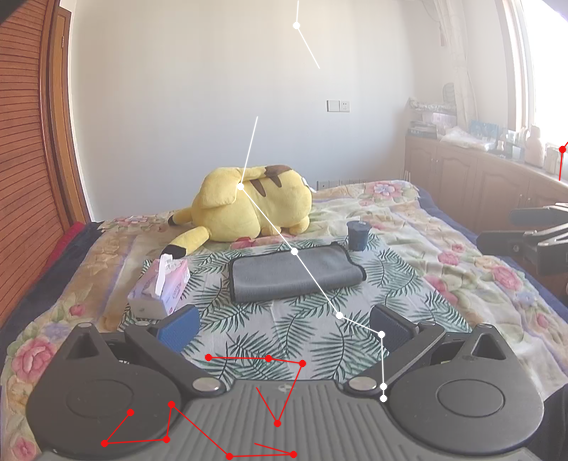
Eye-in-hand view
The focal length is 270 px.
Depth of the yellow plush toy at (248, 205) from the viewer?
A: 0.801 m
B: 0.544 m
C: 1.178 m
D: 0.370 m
A
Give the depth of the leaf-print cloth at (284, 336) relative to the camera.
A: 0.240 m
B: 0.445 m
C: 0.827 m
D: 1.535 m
B
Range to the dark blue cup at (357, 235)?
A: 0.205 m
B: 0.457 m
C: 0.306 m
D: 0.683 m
D
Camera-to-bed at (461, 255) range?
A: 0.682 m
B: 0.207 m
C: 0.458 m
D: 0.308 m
A
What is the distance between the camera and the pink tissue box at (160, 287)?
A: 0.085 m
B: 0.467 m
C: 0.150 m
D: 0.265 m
B
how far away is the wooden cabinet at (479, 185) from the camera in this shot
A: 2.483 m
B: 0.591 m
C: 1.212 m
C
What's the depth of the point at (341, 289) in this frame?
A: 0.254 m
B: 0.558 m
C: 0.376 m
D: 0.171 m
B
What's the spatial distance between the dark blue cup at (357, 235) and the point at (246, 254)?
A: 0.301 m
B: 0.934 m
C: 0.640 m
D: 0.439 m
A
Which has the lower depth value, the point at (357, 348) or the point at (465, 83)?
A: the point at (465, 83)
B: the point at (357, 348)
B
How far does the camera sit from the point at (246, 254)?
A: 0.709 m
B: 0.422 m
A
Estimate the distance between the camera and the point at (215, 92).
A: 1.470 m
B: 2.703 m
A
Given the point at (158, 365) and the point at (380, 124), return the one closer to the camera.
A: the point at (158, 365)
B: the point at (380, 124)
A
